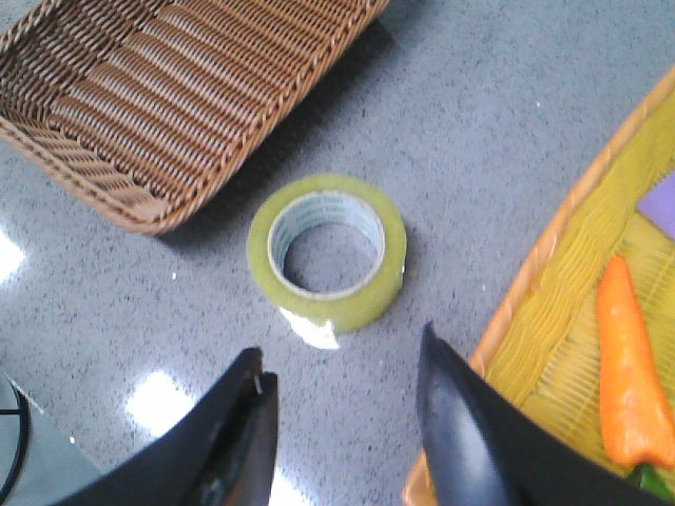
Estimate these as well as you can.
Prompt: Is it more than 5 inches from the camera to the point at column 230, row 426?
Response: no

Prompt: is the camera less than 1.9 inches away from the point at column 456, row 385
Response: no

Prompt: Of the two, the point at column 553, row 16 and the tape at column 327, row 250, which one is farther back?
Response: the point at column 553, row 16

